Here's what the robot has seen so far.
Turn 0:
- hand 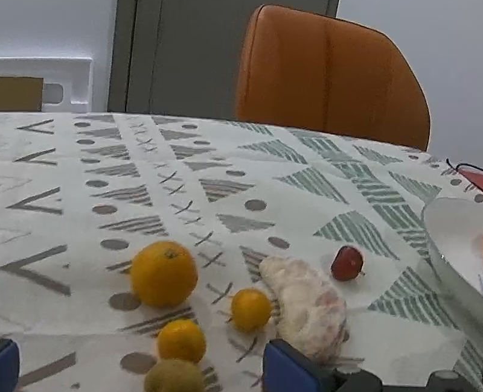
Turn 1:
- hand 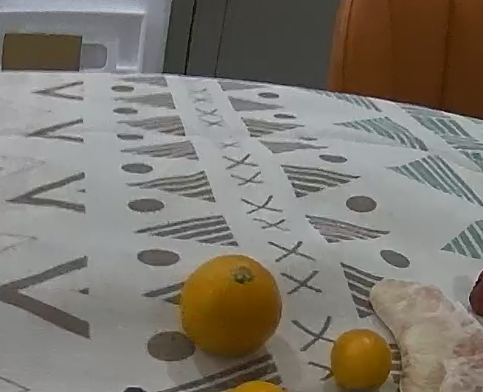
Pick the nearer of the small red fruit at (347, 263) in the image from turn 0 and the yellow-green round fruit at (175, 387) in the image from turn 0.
The yellow-green round fruit.
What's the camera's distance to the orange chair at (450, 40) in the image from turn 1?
31 in.
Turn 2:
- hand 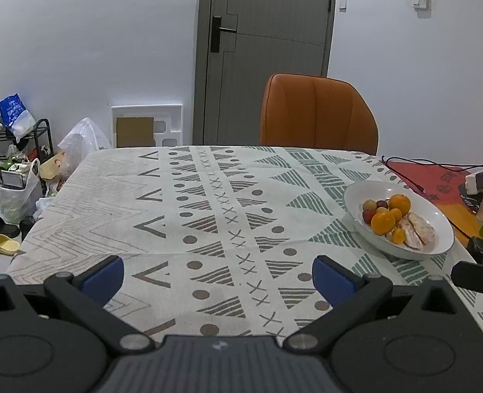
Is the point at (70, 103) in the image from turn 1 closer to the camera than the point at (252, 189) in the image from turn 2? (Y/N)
Y.
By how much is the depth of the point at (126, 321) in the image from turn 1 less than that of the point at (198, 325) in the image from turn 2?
2 in.
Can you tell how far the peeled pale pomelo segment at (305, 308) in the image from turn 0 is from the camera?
10 in.
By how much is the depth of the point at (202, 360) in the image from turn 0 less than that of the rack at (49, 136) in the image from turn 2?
53 in.
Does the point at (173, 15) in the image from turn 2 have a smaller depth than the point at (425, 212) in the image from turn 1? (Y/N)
N.
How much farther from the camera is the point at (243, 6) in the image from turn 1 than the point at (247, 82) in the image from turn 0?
35 in.
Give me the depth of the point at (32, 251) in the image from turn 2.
11 in.
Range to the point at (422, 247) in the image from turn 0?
15 in.
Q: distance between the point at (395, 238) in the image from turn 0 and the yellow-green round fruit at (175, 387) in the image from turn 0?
11 in.
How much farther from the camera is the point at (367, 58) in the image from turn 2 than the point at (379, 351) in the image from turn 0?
43 in.
